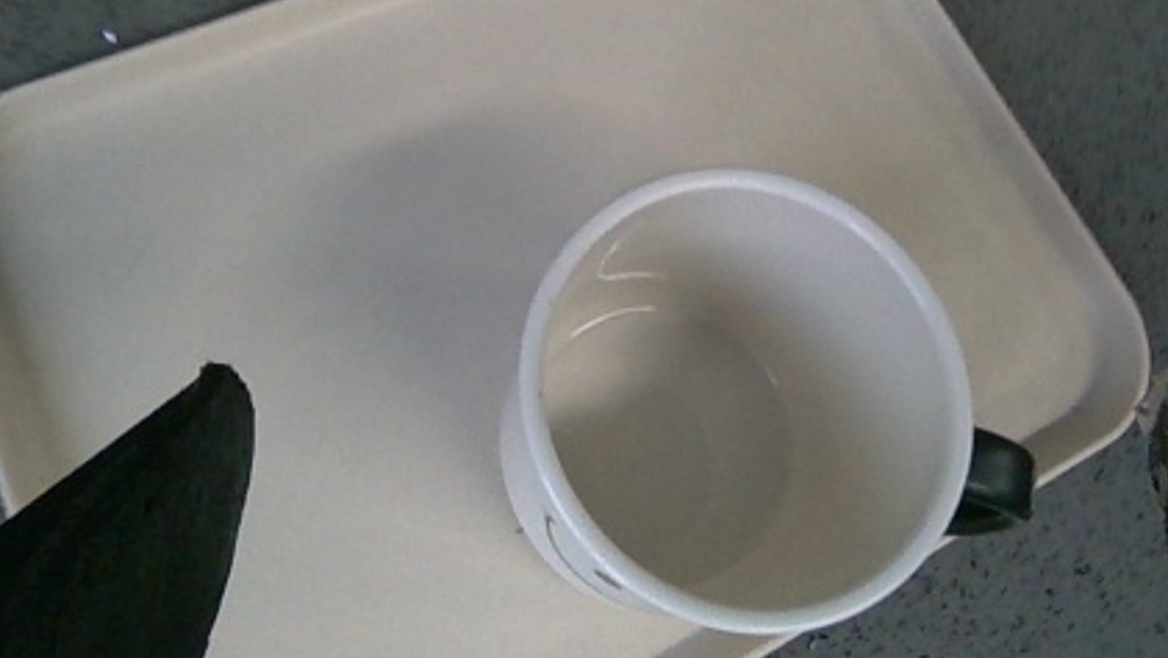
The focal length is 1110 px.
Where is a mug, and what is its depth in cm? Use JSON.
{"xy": [744, 445], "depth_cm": 30.2}
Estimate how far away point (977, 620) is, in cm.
30.1
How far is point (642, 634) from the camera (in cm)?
28.2
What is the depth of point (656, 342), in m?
0.311
